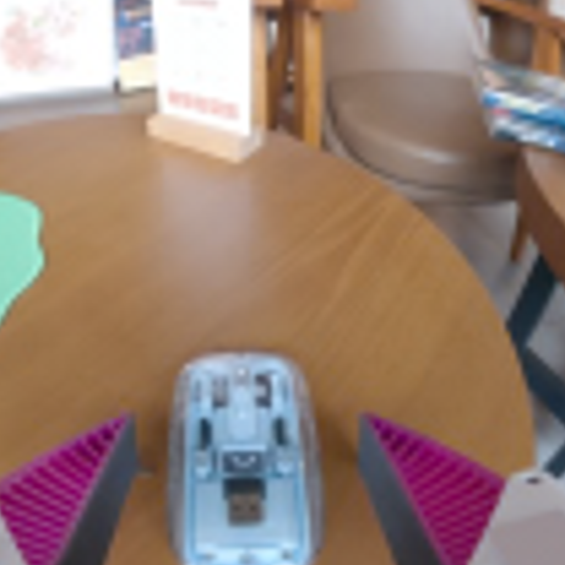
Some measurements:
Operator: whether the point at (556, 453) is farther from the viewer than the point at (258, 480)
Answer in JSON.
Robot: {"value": true}
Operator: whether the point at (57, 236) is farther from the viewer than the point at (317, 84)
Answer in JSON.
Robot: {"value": false}
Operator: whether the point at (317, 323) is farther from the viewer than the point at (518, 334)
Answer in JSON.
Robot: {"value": false}
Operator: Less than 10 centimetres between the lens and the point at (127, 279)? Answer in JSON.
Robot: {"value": false}
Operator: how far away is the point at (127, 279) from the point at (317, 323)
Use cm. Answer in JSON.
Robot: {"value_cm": 11.9}
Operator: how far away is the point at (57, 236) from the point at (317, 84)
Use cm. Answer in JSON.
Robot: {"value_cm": 53.6}
